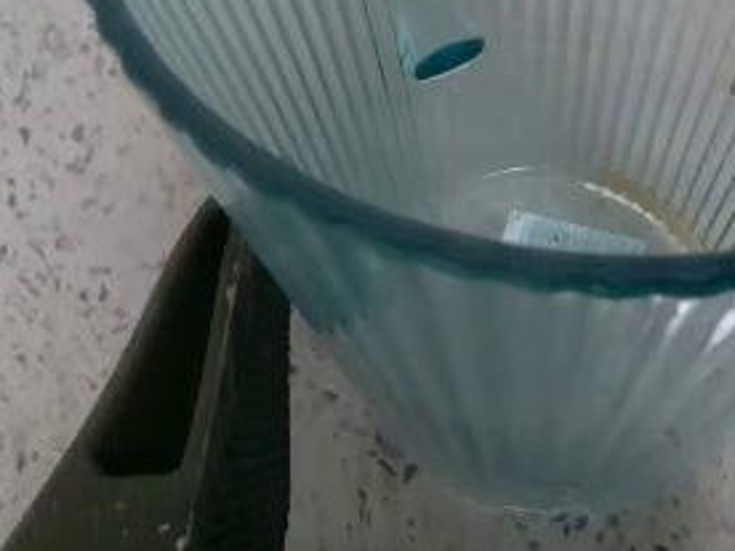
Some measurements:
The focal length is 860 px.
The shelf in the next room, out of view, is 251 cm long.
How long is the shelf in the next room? The shelf in the next room is 251 cm long.
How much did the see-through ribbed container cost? I can't tell its price from the photo.
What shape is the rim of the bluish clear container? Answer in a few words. Round, with a slightly wavy edge.
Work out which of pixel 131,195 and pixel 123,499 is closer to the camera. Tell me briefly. Pixel 123,499, it seems.
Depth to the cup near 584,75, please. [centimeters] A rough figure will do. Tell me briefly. Around 15 cm.
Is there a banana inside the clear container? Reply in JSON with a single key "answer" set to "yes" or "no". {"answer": "no"}
